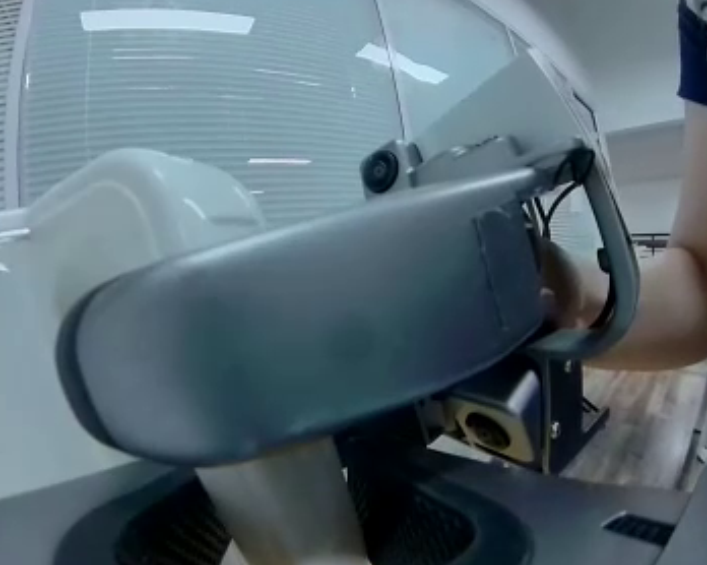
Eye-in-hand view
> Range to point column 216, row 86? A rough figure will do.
0.65m
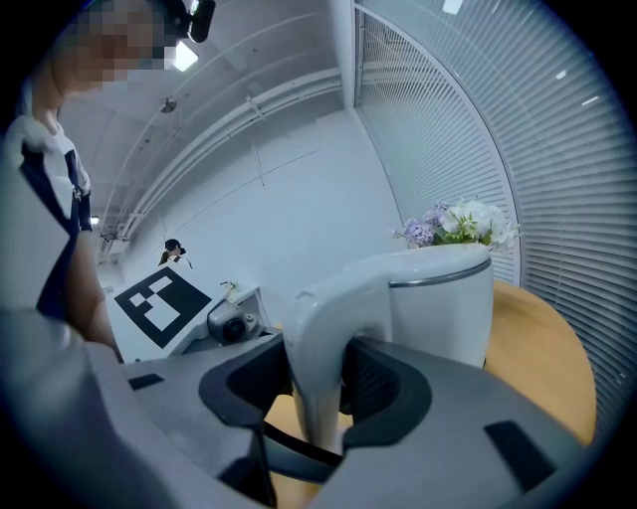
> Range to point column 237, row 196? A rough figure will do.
1.83m
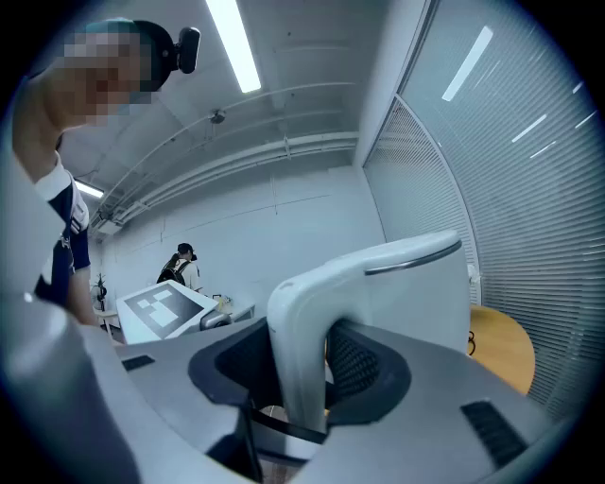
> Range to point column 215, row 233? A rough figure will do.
2.04m
